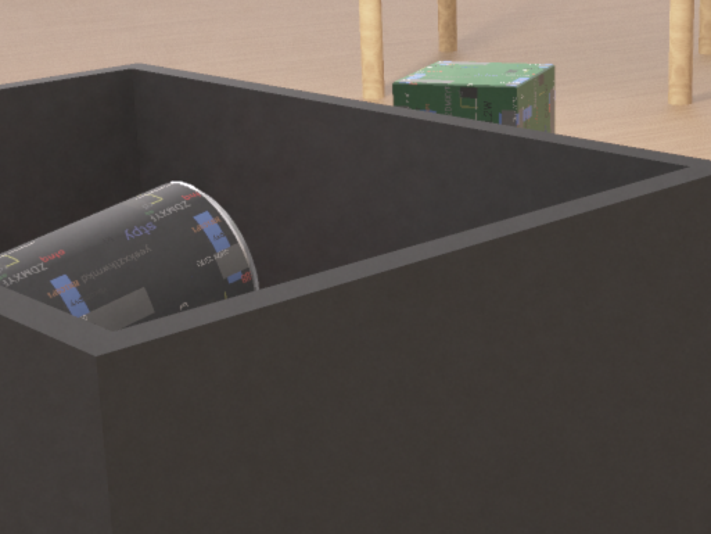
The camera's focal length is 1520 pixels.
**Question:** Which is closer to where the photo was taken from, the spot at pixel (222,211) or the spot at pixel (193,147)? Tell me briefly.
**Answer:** The spot at pixel (222,211) sits closer.

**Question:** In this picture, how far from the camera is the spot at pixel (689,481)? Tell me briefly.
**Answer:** Close to 53.9 centimetres.

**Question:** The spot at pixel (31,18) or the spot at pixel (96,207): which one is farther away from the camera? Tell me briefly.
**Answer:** That would be the spot at pixel (31,18).

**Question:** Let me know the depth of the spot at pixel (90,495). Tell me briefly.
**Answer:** Roughly 38.0 centimetres from the viewpoint.

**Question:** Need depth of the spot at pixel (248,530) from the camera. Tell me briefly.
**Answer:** 40.5 centimetres or so.

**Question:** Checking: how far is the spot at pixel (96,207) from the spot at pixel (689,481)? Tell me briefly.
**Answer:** About 37.0 centimetres.

